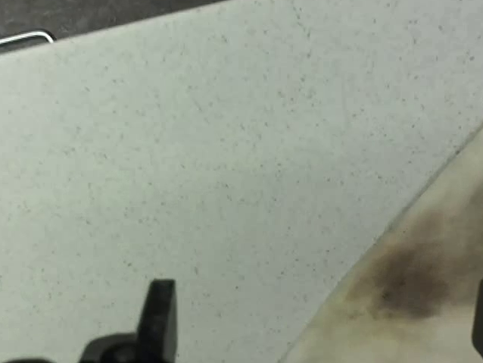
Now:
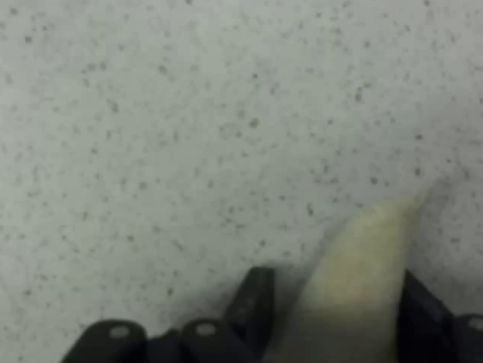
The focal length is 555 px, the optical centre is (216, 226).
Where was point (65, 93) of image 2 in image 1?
[396, 30]
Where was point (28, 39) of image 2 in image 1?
[388, 3]
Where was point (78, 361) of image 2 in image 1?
on the gripper
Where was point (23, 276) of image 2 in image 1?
[354, 107]
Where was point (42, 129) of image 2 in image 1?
[381, 44]
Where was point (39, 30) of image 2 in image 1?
[394, 0]
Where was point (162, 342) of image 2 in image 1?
on the gripper
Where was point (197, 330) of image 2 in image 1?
on the gripper
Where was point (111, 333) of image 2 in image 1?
on the gripper
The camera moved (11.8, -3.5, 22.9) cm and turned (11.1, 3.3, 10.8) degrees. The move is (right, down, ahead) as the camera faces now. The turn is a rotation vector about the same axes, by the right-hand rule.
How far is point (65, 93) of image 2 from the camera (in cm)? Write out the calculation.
Match in image 1: (396, 30)
Lens distortion: small
Without the rotation = (396, 30) rotated by (-11.1, -3.3, -10.8) degrees = (326, 121)
Parallax in x = 326 - 65 = 261 px
Pixels from centre = 326 - 216 = 110 px
Depth = (focal length * move right - pixels from centre * move ahead) / parallax = (555 * 11.8 - 110 * 22.9) / 261 = (6549 - 2519) / 261 = 4030 / 261 = 15.4 cm
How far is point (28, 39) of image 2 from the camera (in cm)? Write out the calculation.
Match in image 1: (388, 3)
Lens distortion: small
Without the rotation = (388, 3) rotated by (-11.1, -3.3, -10.8) degrees = (313, 99)
Parallax in x = 313 - 28 = 285 px
Pixels from centre = 313 - 216 = 97 px
Depth = (focal length * move right - pixels from centre * move ahead) / parallax = (555 * 11.8 - 97 * 22.9) / 285 = (6549 - 2221.3) / 285 = 4327.7 / 285 = 15.2 cm
